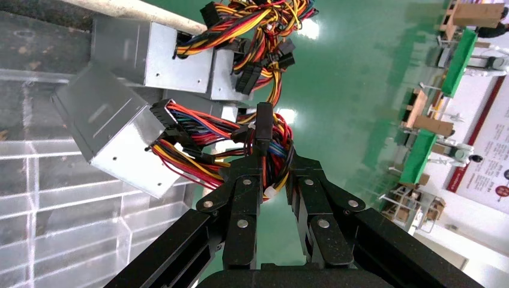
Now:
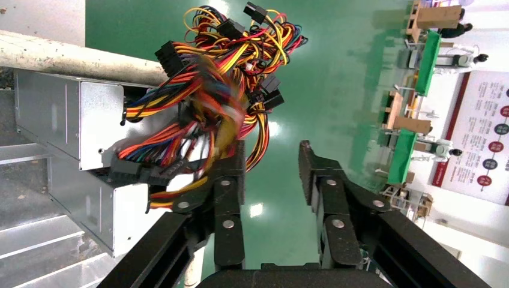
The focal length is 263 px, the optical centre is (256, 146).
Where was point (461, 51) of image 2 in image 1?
[498, 53]
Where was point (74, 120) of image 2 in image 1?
[143, 50]
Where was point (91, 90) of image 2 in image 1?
[157, 29]
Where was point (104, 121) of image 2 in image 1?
[162, 54]
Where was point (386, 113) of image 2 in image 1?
[408, 111]
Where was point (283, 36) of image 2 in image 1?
[299, 6]
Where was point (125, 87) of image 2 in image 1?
[178, 31]
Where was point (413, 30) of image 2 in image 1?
[448, 26]
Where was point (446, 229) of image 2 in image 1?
[455, 235]
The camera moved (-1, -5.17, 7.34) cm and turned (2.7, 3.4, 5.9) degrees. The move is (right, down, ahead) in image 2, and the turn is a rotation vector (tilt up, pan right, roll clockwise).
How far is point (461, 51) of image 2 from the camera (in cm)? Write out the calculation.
Same point in image 1: (498, 53)
Lens distortion: small
With the camera's turn undone = (498, 53) rotated by (-2.7, -3.4, -5.9) degrees = (458, 49)
Shift in x = 458 - 461 = -3 px, too small to triangulate
Depth by eye: about 408.4 cm
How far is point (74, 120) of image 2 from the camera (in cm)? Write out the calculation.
Same point in image 1: (143, 50)
Lens distortion: small
With the camera's turn undone = (143, 50) rotated by (-2.7, -3.4, -5.9) degrees = (117, 74)
Shift in y = 74 - 120 = -46 px
Pixels from centre = 74 - 146 = -72 px
Depth = (focal length * move down - pixels from centre * move ahead) / shift = (263 * (-5.17) - (-72) * 7.34) / (-46) = (-1359.71 - (-528.48)) / (-46) = -831.23 / (-46) = 18.1 cm
